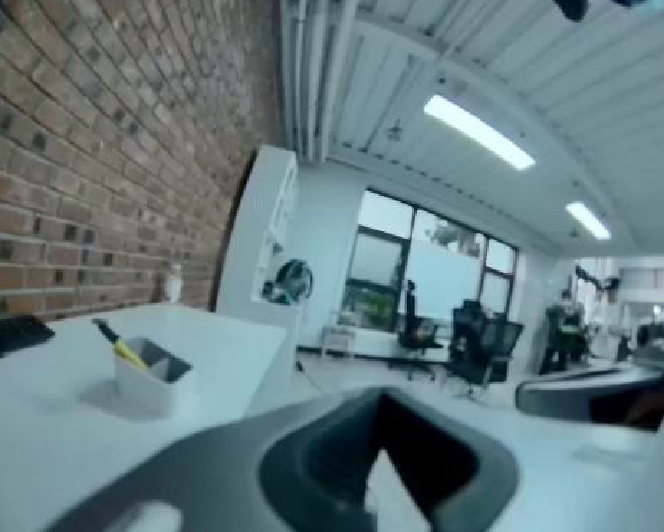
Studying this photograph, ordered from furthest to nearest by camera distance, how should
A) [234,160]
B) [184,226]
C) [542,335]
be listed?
[542,335] > [234,160] > [184,226]

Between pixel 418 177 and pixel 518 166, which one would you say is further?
pixel 418 177

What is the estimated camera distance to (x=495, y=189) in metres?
2.672

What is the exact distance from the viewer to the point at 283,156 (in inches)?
63.03

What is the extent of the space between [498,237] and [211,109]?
4.429 m

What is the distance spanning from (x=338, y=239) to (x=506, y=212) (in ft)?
10.493

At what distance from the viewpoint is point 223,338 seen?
688mm

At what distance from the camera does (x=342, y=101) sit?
2.077m

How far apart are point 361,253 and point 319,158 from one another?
1419mm

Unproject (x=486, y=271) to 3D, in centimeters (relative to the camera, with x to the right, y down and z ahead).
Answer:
(283.5, 5.9, 333.4)

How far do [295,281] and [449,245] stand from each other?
268.3cm

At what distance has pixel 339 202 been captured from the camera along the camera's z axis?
2931 mm

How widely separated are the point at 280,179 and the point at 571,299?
559.4 cm

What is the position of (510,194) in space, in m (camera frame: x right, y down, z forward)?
(2.766, -1.210, 2.614)

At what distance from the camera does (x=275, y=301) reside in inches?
64.51

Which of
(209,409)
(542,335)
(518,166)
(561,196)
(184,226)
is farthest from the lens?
(542,335)

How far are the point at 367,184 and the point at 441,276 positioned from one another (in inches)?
74.59

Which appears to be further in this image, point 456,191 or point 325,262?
point 456,191

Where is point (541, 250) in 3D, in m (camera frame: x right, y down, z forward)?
(4.395, -0.413, 3.270)

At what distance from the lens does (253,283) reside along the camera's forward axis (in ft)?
4.951

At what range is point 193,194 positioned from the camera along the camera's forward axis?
1.029 metres

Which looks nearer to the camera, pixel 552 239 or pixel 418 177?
pixel 418 177

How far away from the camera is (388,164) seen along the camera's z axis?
299.1 centimetres
